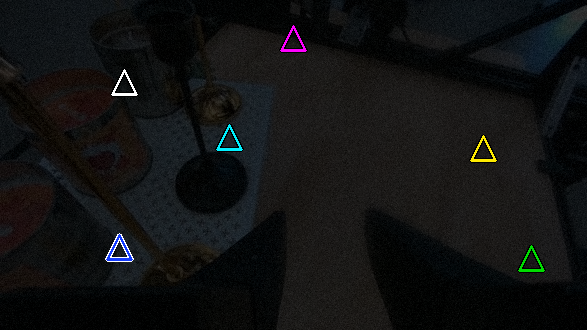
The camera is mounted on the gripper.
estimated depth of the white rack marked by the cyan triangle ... 33.1cm.
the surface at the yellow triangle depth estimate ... 54.7cm.
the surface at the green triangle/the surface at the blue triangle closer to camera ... The surface at the blue triangle.
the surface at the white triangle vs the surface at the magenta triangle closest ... The surface at the white triangle.
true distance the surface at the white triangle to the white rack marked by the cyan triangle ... 11.8cm.
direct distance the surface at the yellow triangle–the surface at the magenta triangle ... 47.4cm.
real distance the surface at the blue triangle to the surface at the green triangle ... 52.3cm.
